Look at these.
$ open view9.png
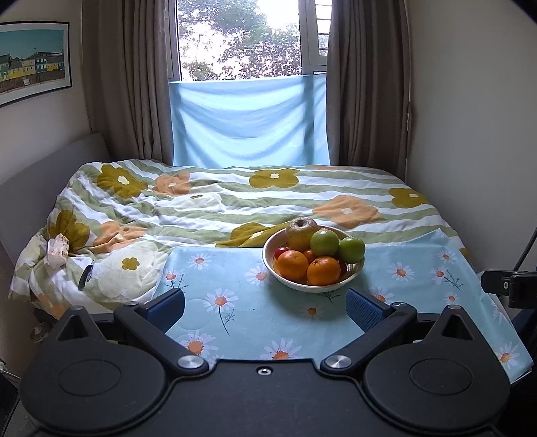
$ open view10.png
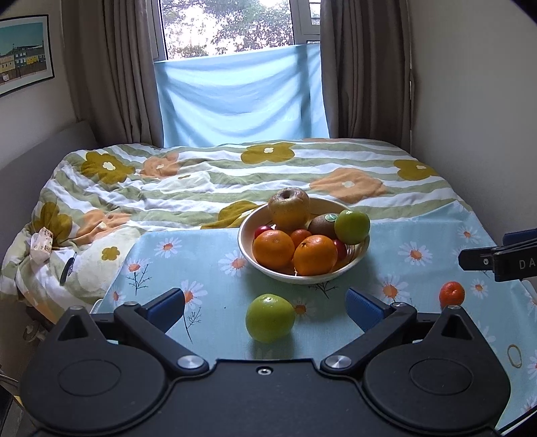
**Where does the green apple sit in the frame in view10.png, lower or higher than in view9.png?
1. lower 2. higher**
1

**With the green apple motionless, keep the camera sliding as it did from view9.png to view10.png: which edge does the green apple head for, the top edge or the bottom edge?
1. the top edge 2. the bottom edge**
2

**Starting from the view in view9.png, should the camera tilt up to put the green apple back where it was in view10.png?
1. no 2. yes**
2

